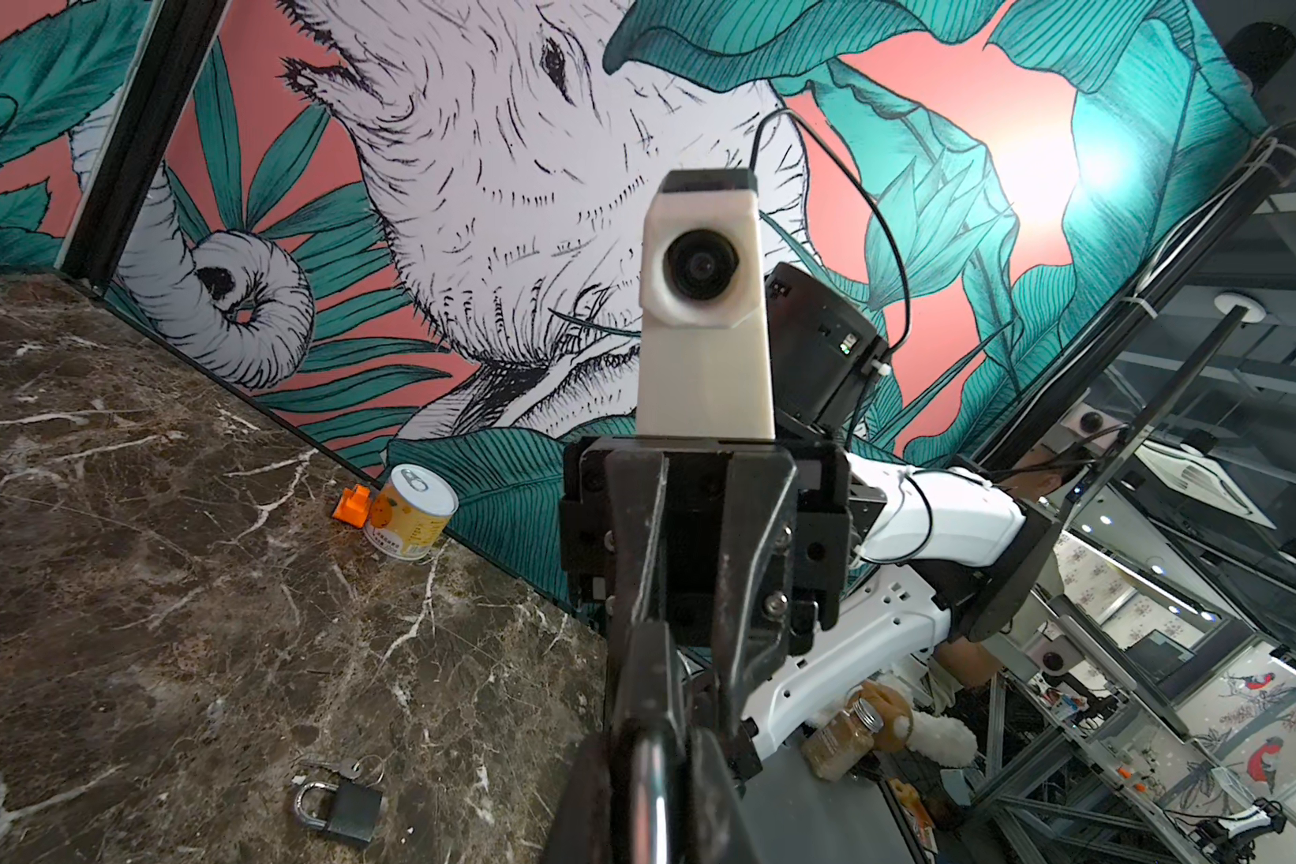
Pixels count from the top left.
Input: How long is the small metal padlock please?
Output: roughly 0.052 m
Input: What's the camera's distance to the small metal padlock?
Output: roughly 0.333 m
